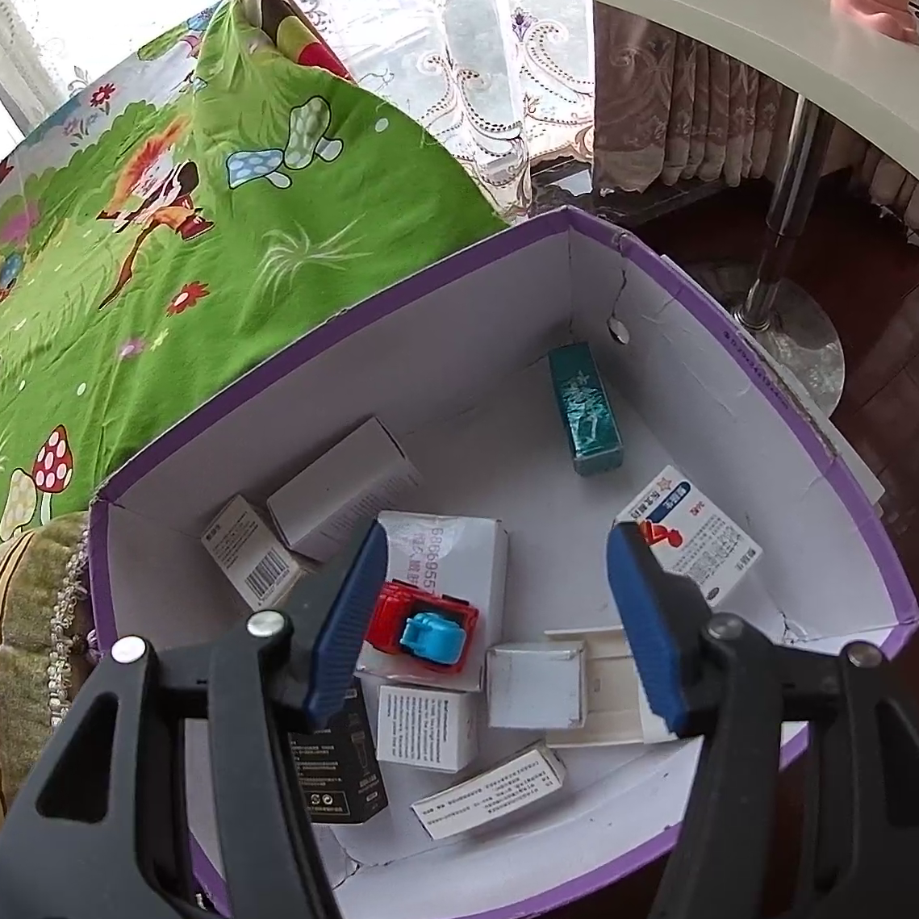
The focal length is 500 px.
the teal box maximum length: 8 cm.
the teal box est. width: 3 cm.
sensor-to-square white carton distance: 20 cm.
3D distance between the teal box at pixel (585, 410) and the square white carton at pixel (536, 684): 14 cm.
